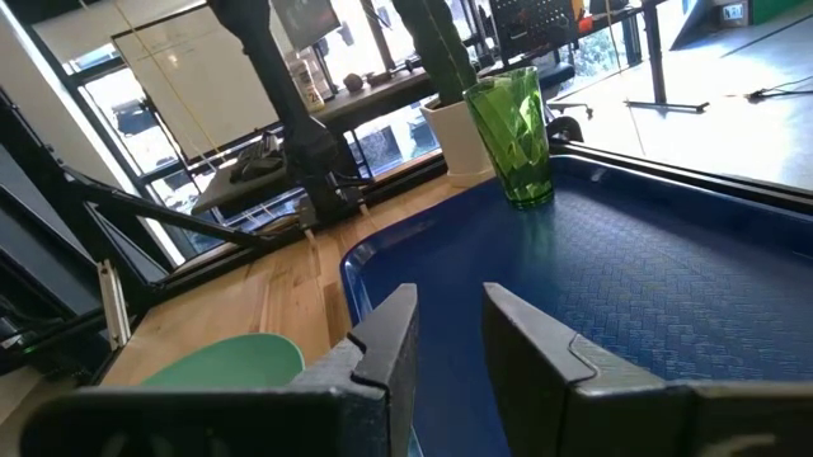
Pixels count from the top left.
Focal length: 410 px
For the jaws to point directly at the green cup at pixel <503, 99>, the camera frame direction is up.
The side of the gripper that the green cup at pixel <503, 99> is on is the right.
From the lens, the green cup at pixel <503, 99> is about 47.9 cm away.
